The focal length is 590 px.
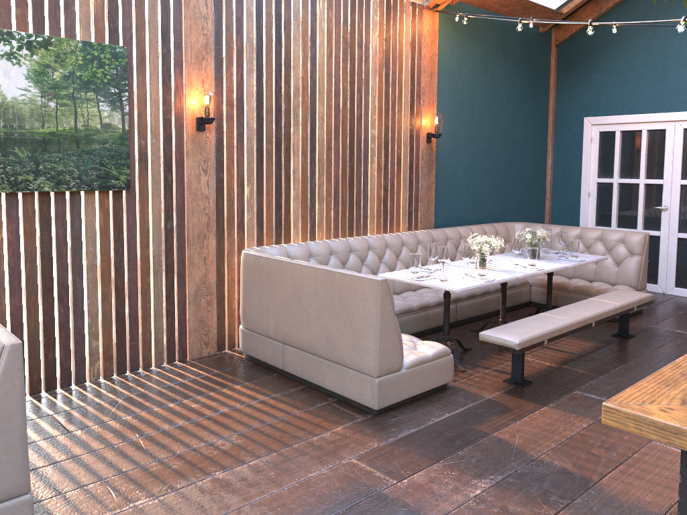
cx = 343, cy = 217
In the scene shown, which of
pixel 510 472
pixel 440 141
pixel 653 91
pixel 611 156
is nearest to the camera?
pixel 510 472

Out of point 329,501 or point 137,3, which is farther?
point 137,3

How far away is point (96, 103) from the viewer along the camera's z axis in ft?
13.1

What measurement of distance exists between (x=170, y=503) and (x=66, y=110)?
2539mm

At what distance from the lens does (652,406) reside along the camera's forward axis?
133 centimetres

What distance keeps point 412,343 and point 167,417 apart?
166 centimetres

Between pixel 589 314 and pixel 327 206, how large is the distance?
2.42 meters

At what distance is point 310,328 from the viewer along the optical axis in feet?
13.3

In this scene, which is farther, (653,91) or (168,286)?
(653,91)

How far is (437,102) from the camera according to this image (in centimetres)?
658

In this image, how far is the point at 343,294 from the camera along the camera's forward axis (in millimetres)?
3783

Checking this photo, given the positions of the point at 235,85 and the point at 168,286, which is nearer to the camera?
the point at 168,286

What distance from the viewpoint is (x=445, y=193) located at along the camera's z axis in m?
6.79

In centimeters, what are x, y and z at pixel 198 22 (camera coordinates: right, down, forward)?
(-110, -149, 453)

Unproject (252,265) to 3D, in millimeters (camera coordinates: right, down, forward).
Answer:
(-695, 370, 4537)

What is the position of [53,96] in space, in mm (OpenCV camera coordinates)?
(-1865, -775, 3814)

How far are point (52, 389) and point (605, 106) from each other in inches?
276

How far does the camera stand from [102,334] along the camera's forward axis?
4205 mm

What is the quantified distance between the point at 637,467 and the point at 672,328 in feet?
10.3

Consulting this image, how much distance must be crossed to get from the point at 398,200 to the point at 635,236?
2556 millimetres

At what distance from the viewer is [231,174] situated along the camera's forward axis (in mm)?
4825

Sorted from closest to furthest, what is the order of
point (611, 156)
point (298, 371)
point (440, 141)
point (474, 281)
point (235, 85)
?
point (298, 371) → point (474, 281) → point (235, 85) → point (440, 141) → point (611, 156)

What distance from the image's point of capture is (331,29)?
17.8 feet
